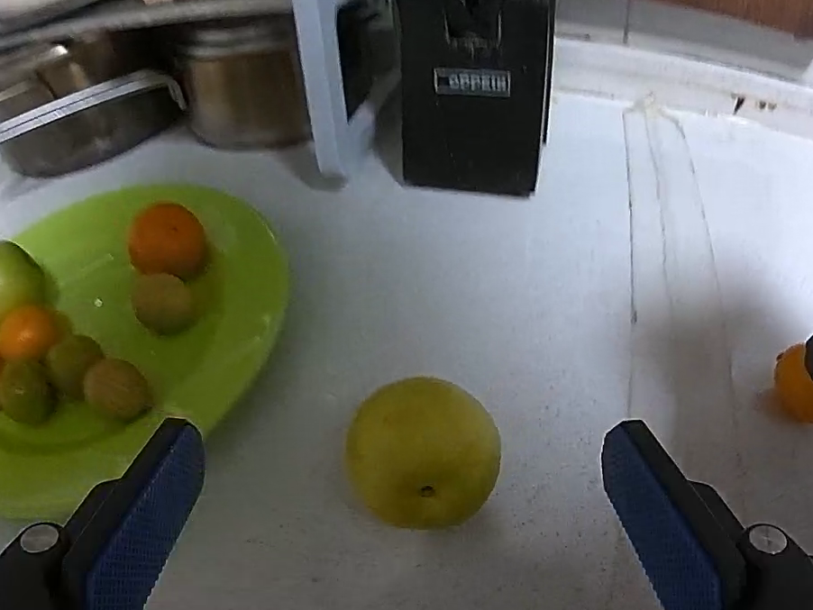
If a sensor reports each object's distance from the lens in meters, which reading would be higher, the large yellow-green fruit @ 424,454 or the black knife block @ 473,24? the black knife block
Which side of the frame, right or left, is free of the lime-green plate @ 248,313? right
